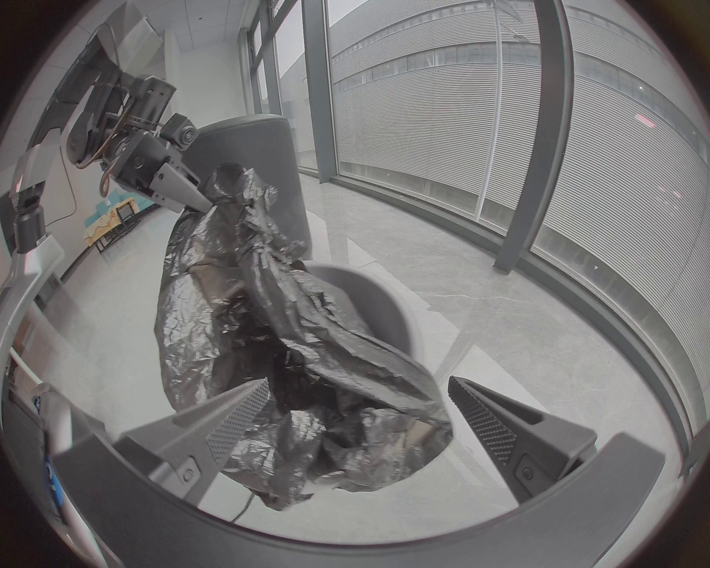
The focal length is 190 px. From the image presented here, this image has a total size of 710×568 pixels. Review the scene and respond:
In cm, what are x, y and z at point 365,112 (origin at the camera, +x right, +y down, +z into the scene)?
(6.3, -99.8, 88.6)

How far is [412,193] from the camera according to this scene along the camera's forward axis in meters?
0.920

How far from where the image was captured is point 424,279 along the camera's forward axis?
0.561m

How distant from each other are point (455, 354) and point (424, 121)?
2.976ft

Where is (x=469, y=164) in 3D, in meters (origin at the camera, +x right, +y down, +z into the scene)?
(0.443, -0.465, 0.602)

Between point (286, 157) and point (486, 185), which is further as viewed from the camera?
point (486, 185)

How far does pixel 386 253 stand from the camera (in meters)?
0.672

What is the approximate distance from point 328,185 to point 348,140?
14.72 inches

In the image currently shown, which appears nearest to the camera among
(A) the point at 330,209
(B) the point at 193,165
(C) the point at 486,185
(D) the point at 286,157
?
(B) the point at 193,165

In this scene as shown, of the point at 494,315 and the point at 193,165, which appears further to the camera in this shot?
the point at 494,315

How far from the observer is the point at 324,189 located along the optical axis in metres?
1.322

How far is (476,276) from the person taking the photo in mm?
552

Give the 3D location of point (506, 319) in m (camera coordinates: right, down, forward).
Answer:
(0.401, 0.091, 0.424)

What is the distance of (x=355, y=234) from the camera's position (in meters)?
0.782

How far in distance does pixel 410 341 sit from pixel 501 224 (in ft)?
2.381

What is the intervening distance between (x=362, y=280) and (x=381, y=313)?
0.135ft

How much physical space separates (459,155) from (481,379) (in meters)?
0.777

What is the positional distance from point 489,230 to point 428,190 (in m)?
0.348

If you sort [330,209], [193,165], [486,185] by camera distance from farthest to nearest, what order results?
[330,209] → [486,185] → [193,165]

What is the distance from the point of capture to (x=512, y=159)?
455 mm

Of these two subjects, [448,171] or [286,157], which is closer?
[286,157]

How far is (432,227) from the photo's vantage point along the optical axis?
0.792 m

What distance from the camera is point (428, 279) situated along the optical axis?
0.557 metres
